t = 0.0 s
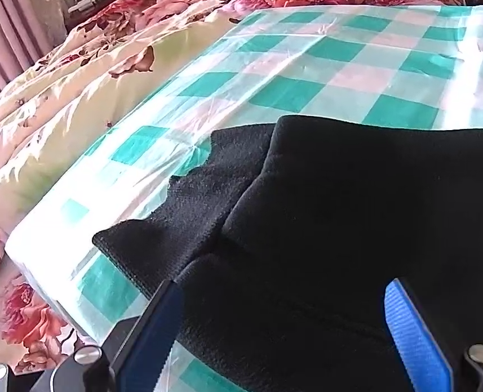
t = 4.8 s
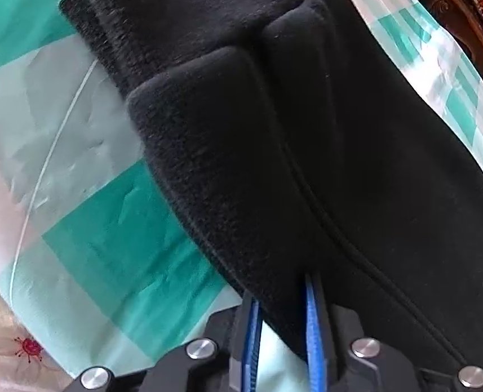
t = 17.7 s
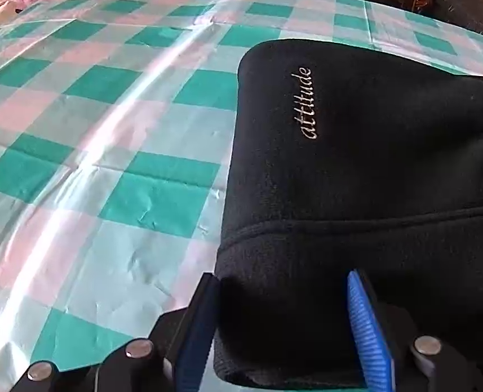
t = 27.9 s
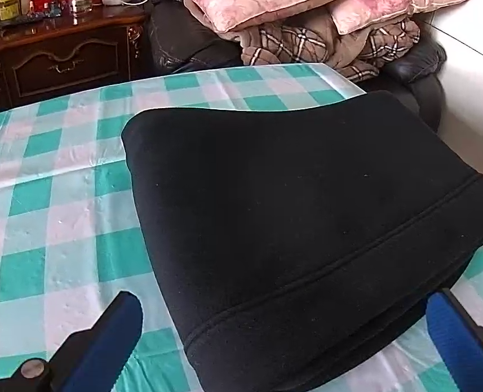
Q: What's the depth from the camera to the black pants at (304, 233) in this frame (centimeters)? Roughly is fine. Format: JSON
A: {"result_cm": 26}
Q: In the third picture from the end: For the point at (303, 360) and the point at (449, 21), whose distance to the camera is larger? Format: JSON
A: {"result": "point at (449, 21)"}
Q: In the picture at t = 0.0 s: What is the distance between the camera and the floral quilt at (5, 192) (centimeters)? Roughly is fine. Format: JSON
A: {"result_cm": 49}
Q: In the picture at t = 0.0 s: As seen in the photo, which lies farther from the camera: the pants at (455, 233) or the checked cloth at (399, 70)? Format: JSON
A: {"result": "checked cloth"}
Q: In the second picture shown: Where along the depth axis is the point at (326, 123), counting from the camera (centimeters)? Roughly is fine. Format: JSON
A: {"result_cm": 14}
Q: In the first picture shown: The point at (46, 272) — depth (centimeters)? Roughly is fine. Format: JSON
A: {"result_cm": 26}
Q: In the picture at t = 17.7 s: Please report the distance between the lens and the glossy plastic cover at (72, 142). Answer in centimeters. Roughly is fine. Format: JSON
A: {"result_cm": 23}
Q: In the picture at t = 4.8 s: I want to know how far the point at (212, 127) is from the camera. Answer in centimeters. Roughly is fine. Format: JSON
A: {"result_cm": 9}
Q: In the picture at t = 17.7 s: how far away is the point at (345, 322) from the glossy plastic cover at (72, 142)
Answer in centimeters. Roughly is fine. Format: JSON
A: {"result_cm": 21}
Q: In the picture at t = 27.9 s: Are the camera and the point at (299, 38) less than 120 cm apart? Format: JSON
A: {"result": true}
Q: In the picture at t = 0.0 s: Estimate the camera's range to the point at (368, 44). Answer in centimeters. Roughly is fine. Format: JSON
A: {"result_cm": 38}
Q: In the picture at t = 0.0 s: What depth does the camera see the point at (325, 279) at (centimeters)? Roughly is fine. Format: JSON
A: {"result_cm": 16}
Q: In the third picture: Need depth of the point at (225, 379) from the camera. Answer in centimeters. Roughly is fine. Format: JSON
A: {"result_cm": 12}
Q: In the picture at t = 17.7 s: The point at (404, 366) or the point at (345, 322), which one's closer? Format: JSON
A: {"result": "point at (404, 366)"}
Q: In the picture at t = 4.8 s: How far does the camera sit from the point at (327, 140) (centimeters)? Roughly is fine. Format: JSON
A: {"result_cm": 14}
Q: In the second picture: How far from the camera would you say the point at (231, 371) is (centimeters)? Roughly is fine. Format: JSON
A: {"result_cm": 7}
